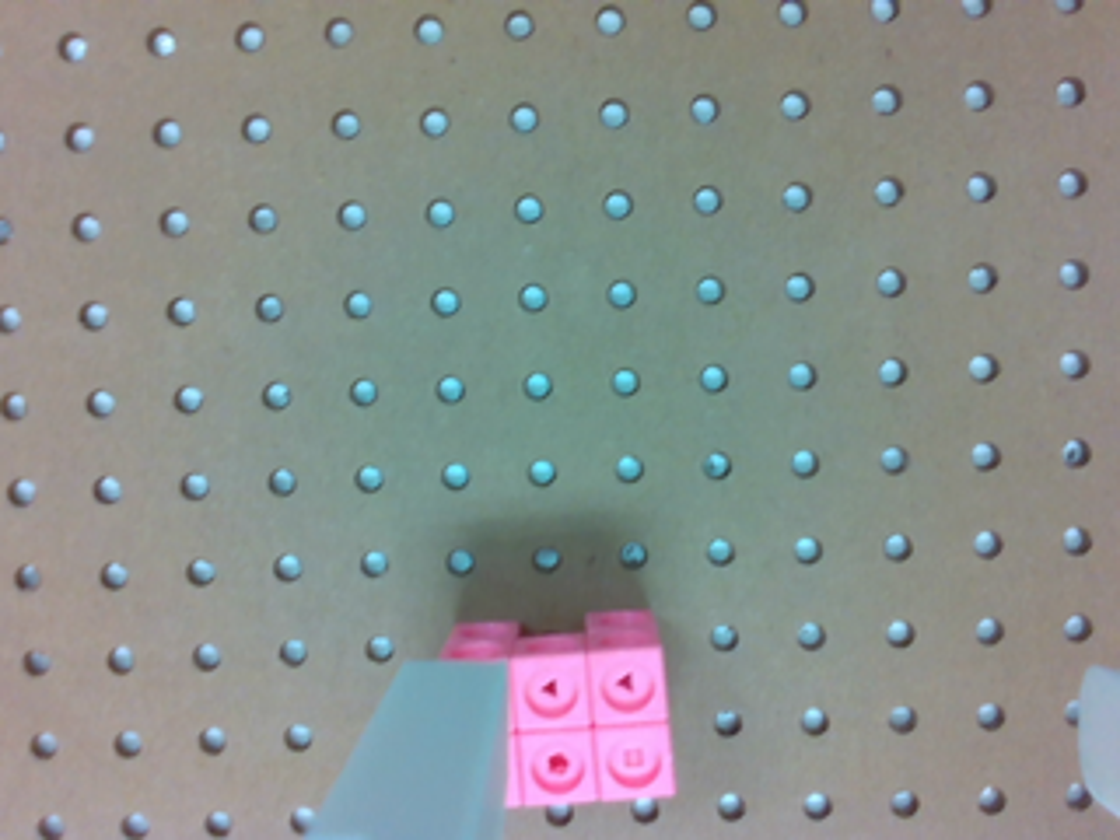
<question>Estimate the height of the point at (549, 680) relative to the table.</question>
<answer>3.7 centimeters</answer>
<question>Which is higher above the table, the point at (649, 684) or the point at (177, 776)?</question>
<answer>the point at (649, 684)</answer>
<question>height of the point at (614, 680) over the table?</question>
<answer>3.7 centimeters</answer>
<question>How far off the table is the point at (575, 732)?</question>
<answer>3.9 centimeters</answer>
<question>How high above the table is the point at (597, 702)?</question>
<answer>3.8 centimeters</answer>
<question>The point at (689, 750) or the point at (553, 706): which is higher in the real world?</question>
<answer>the point at (553, 706)</answer>
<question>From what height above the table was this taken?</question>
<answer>30.6 centimeters</answer>
